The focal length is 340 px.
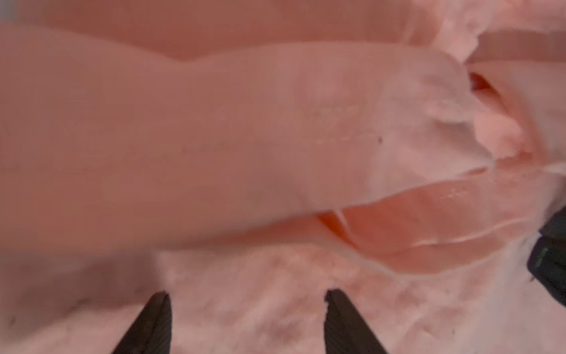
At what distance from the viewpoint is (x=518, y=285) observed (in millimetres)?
160

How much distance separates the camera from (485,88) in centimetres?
11.8

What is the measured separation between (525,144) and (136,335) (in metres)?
0.131

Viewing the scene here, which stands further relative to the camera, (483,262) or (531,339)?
(531,339)

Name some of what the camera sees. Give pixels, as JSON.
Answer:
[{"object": "stitched hem", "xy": [93, 144]}]

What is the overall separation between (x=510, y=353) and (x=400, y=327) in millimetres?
87

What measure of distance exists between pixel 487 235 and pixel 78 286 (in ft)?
0.426

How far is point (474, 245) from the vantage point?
0.122 meters

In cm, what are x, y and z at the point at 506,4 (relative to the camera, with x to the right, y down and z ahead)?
(7.7, -5.6, 11.8)

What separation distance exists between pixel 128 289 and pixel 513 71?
0.451 feet

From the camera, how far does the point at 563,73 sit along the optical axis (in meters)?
0.125

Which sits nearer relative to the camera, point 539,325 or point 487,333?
point 487,333

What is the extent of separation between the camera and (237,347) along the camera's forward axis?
11.3 centimetres

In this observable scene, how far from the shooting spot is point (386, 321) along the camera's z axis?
0.129 m

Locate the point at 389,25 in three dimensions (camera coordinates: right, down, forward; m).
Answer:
(0.033, -0.045, 0.105)

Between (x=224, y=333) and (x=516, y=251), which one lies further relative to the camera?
(x=516, y=251)

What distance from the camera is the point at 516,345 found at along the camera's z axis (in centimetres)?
18.3

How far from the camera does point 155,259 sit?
101mm
